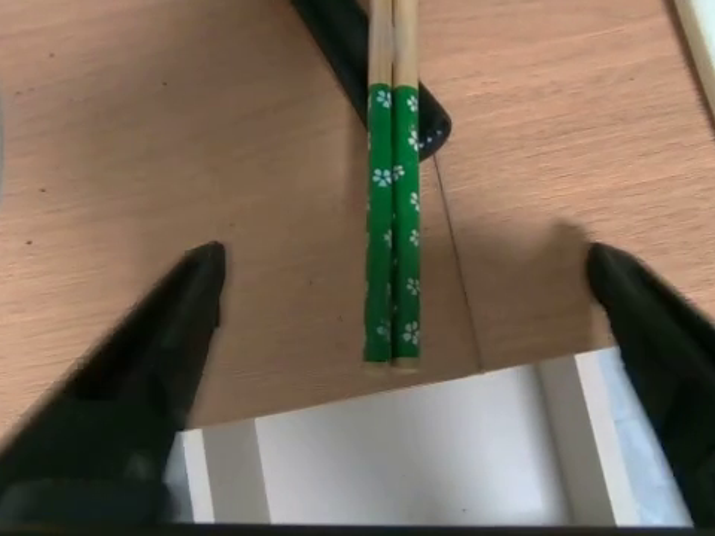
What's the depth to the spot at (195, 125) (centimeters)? The camera is 16.4 cm from the spot at (195, 125).
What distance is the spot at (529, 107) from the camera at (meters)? 0.144 m or so.
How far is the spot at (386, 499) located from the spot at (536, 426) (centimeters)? Roughly 17.5 cm.
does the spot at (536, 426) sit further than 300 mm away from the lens Yes.
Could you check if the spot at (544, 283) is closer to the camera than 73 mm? No.
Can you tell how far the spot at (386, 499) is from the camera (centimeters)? 51.2 cm.
